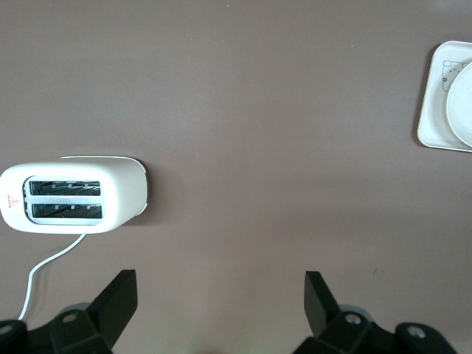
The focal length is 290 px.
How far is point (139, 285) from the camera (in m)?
0.69
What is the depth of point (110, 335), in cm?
12.5
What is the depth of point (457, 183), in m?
0.64
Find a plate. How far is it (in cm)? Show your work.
Position in the image: (459, 97)
Endpoints: (459, 74), (459, 138)
Size in pixels = 138 - 74 = 64 px
True size ≈ 13.6 cm
Depth = focal length × true size / size in pixels = 290 × 13.6 / 64 = 61.6 cm
